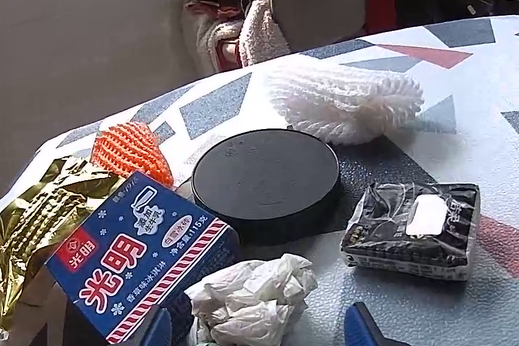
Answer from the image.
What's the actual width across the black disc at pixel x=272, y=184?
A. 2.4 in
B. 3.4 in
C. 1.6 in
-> B
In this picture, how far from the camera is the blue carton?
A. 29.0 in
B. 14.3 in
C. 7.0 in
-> C
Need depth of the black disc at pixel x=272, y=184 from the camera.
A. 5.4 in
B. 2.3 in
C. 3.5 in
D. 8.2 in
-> D
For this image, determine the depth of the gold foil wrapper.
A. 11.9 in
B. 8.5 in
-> B
